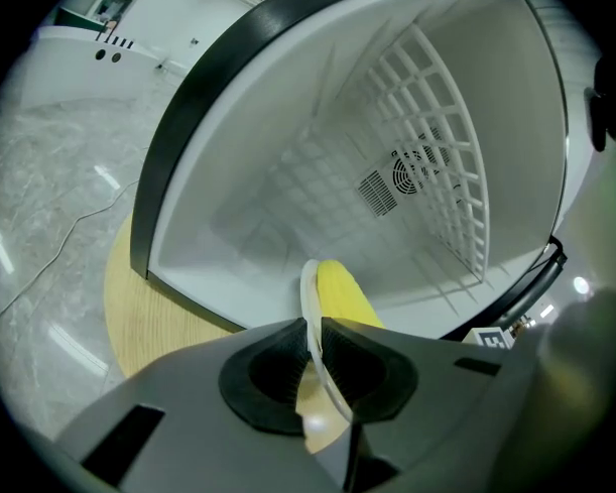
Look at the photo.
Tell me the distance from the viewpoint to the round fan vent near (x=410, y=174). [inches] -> 8.8 inches
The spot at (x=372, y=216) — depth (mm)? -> 295 millimeters
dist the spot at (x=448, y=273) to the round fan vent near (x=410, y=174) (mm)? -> 206 millimeters
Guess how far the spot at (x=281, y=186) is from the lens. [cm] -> 25.9 centimeters
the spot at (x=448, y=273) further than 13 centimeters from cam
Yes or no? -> Yes
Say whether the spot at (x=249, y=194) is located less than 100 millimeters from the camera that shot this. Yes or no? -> No
